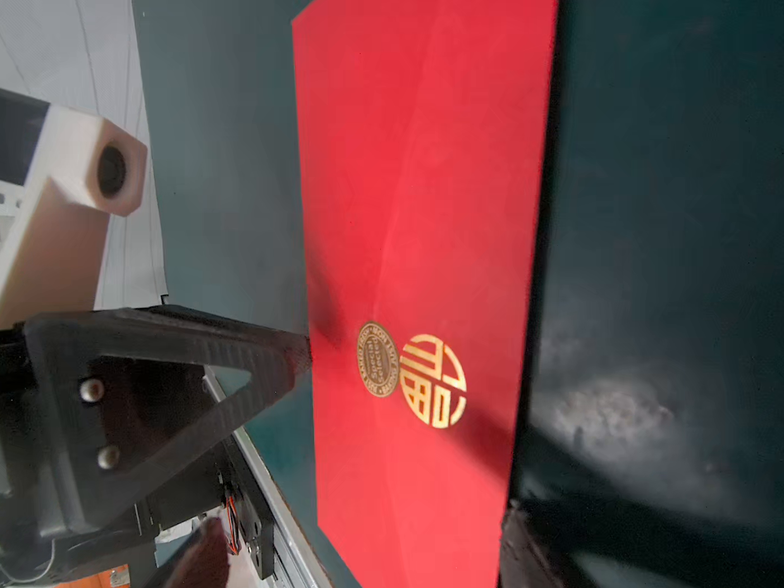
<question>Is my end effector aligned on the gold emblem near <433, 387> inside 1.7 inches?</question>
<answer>Yes.</answer>
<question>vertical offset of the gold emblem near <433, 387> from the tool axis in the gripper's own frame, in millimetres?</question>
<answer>Up by 23 millimetres.</answer>
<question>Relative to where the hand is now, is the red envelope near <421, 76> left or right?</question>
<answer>Right.</answer>
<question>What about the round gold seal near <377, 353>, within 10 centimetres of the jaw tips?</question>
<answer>Yes.</answer>
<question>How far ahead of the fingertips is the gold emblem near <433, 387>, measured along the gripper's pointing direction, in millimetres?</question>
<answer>30 millimetres.</answer>
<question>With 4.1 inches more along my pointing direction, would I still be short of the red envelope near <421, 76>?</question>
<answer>No.</answer>
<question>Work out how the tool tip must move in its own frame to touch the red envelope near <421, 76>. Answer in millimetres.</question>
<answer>Right by 16 millimetres, then up by 99 millimetres, then forward by 51 millimetres.</answer>
